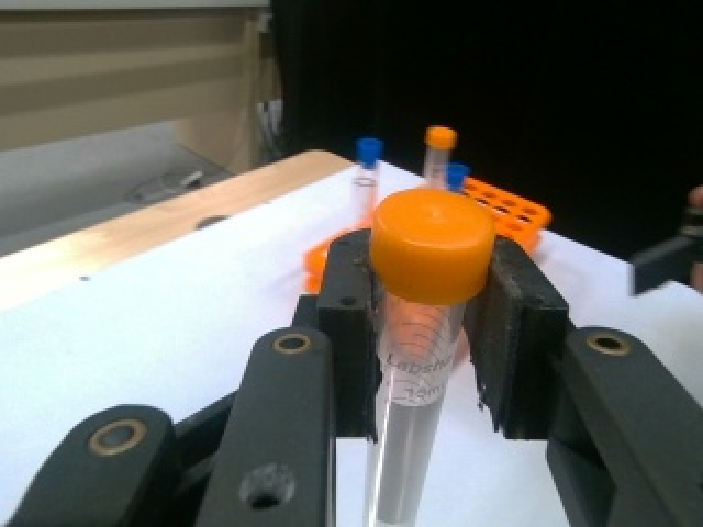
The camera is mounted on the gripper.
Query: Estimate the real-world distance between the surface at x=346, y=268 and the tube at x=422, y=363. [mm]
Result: 26 millimeters
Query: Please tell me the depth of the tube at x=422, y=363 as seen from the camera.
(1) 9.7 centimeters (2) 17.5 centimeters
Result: 1
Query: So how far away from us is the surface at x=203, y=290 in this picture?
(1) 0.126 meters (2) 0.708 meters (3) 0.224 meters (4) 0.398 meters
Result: 4
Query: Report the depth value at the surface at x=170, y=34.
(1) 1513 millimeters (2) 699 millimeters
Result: 1
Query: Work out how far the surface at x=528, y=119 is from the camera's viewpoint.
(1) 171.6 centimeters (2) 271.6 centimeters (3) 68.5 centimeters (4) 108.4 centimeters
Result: 4
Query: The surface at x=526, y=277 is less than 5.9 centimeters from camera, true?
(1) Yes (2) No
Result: 2
